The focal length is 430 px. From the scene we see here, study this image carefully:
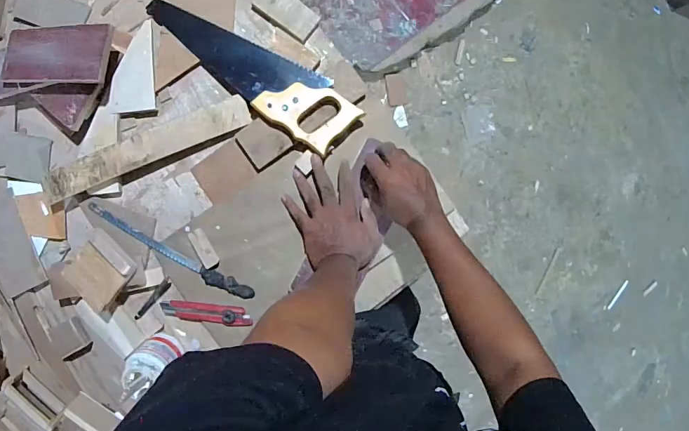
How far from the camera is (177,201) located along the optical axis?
0.67 m

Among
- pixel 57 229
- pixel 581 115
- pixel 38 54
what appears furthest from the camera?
pixel 581 115

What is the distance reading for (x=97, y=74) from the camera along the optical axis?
0.56m

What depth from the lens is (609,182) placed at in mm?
1509

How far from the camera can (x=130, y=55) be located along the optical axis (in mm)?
624

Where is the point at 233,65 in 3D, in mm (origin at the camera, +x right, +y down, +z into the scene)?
(-179, -237, 644)

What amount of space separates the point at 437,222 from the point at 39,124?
0.71 metres

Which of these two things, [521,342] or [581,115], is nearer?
[521,342]

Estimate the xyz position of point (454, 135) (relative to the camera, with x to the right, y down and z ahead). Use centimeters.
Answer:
(38.2, -27.0, 144.1)

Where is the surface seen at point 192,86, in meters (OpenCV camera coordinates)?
(-0.253, -0.208, 0.660)

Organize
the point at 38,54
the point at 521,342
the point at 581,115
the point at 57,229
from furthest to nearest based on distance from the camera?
the point at 581,115 → the point at 57,229 → the point at 38,54 → the point at 521,342

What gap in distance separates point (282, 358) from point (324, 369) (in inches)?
1.49

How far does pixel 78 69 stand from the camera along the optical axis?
0.56m

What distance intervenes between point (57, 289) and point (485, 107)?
4.490ft

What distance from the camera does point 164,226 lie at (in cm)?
67.2

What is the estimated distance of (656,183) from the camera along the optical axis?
154.9 centimetres

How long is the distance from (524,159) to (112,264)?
1351 millimetres

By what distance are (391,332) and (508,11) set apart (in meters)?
1.30

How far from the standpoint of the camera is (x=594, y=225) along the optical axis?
152.1 cm

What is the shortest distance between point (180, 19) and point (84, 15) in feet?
0.66

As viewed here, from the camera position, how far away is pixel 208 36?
25.43 inches

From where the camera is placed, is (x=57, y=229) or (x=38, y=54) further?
(x=57, y=229)

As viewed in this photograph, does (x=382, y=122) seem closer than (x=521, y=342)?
No
